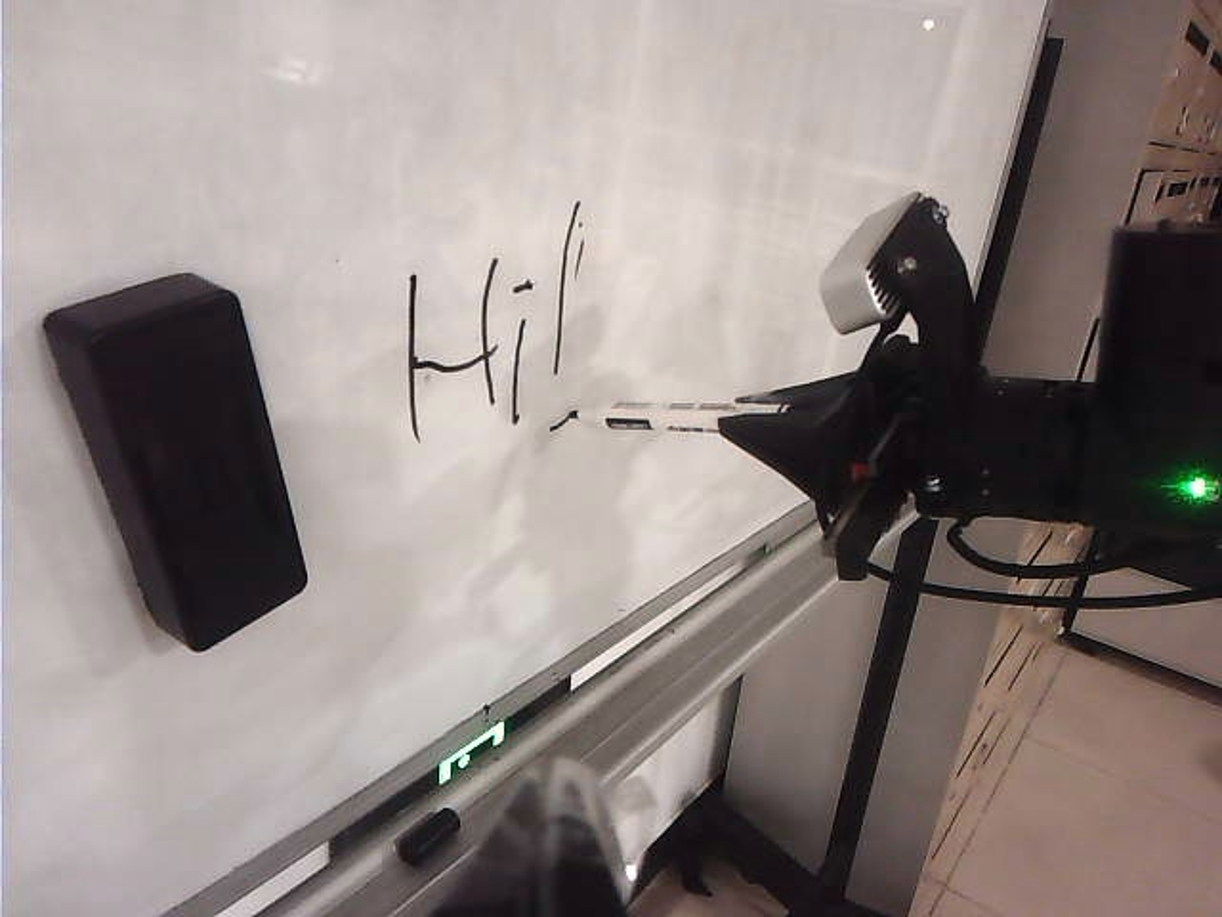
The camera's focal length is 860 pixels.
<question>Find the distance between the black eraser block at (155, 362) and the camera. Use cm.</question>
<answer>Roughly 26.1 centimetres from the viewpoint.</answer>
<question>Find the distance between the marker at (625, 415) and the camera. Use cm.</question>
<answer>Roughly 45.9 centimetres from the viewpoint.</answer>
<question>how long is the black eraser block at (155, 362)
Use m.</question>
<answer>It measures roughly 0.126 metres.</answer>
